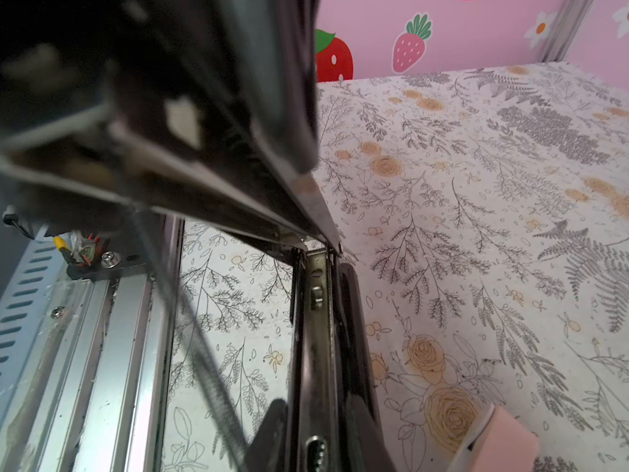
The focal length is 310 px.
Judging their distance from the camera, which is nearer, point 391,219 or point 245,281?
point 245,281

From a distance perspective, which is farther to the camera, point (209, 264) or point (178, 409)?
point (209, 264)

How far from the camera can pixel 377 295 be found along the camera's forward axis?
25.5 centimetres

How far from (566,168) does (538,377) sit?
28.1 centimetres

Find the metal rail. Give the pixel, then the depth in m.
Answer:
(109, 354), 0.222 m

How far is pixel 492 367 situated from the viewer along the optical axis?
0.22 m

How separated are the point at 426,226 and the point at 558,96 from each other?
1.332ft

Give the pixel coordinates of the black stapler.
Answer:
(316,330)

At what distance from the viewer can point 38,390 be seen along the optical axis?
0.671ft

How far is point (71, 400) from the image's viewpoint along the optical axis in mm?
202

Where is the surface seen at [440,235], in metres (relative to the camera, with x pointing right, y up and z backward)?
(0.123, 0.000, -0.301)

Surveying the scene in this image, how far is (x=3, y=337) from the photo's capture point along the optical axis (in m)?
0.23

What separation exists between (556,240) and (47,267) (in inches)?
18.51

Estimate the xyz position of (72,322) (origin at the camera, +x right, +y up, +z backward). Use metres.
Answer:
(-0.185, -0.062, -0.236)

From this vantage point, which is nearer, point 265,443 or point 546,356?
point 265,443

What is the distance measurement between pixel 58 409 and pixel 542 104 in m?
0.67

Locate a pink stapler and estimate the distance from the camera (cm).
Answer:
(495, 469), 14.8 cm

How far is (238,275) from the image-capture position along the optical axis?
268 mm

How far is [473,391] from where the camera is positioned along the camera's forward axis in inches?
8.13

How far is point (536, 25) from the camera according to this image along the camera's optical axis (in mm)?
627
